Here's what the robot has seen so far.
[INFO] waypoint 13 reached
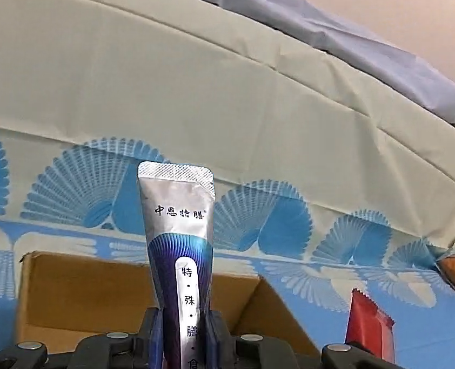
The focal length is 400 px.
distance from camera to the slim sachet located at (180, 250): 168 mm.
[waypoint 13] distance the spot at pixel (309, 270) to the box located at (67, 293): 561 mm.
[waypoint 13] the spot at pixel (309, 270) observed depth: 825 mm.
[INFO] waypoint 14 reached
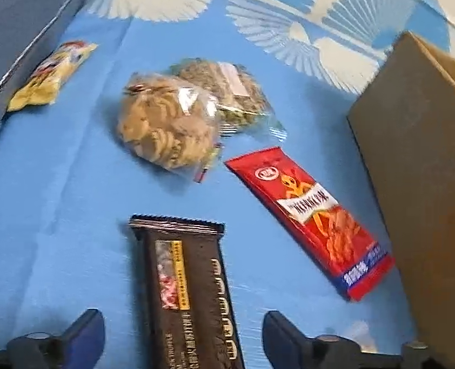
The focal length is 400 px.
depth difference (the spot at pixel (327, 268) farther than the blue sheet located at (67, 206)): 41 mm.
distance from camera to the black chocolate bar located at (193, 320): 186 mm.
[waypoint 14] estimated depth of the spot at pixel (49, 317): 174 mm.
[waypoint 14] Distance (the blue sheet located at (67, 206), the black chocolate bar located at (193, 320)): 105 mm.
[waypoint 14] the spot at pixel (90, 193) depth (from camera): 242 mm.
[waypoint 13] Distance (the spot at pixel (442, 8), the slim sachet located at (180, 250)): 1255 mm.
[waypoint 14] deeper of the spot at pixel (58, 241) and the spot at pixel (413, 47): The spot at pixel (413, 47).
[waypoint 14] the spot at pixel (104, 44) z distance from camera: 386 mm.
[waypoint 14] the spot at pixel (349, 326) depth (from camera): 245 mm.
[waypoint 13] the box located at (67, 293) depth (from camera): 386 mm.
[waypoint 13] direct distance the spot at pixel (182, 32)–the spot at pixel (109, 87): 151 mm.
